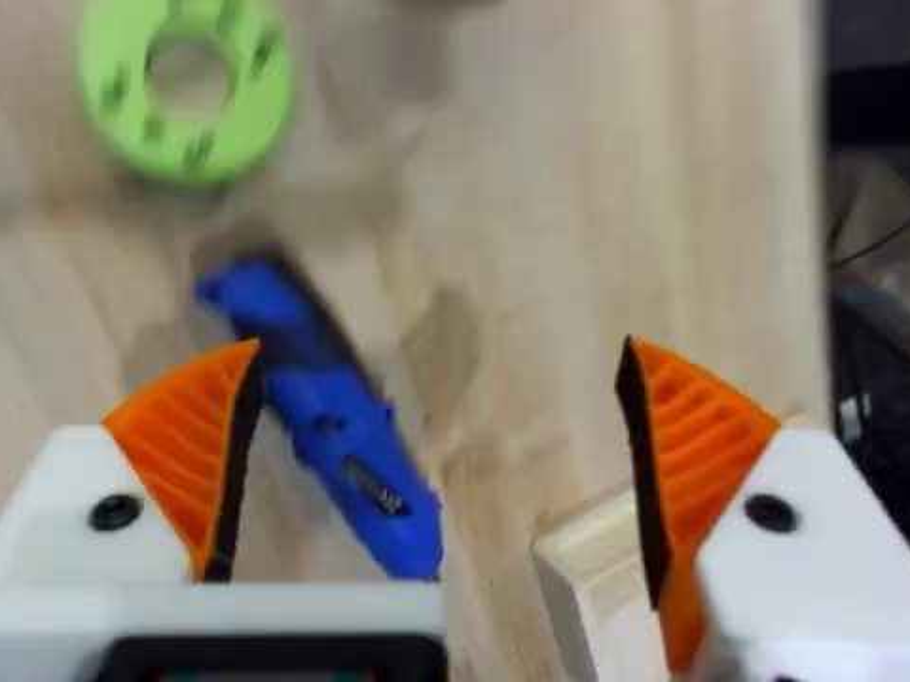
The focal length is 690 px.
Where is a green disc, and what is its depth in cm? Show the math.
Pixel: (186, 150)
Opposite edges: (82, 92), (291, 92)
Size in pixels = 291 − 82 = 209 px
Physical size ≈ 8.5 cm
Depth = focal length × physical size / size in pixels = 690 × 8.5 / 209 = 28.1 cm
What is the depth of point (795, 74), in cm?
44.4
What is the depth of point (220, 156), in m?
0.31
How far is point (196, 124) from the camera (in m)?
0.30
